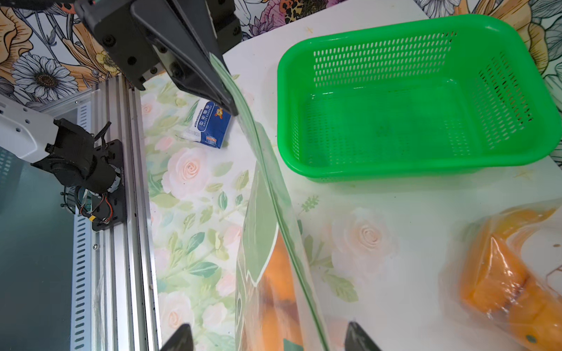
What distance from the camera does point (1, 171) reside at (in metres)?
0.55

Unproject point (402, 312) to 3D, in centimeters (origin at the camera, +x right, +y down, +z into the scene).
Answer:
(17.7, 18.8, 33.9)

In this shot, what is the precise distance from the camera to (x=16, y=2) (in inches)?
6.88

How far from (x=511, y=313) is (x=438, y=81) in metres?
0.39

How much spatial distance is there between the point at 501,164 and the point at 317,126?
27.8 cm

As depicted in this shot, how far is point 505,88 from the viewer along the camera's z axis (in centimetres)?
39.2

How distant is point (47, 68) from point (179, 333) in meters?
0.76

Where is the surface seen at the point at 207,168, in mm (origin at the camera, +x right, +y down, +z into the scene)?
(-151, -11, 478)

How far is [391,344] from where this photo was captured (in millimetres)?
323

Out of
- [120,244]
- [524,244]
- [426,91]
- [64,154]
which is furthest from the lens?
[426,91]

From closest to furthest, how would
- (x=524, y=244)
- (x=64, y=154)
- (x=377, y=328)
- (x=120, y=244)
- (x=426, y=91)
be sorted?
(x=524, y=244) < (x=377, y=328) < (x=64, y=154) < (x=120, y=244) < (x=426, y=91)

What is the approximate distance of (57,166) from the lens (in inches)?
14.44

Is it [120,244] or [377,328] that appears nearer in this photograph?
[377,328]

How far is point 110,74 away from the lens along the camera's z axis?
61.7cm

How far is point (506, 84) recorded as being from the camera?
15.38 inches

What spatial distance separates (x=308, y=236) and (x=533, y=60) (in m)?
0.40

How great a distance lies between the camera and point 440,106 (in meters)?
0.47

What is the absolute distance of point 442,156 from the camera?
429 millimetres

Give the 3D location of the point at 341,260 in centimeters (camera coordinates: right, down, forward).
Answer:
(9.8, 13.0, 37.8)

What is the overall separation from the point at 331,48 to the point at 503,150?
31.2cm

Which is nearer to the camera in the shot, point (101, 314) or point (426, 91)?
point (101, 314)

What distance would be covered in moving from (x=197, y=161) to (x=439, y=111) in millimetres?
476

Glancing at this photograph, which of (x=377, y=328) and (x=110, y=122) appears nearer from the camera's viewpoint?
(x=377, y=328)
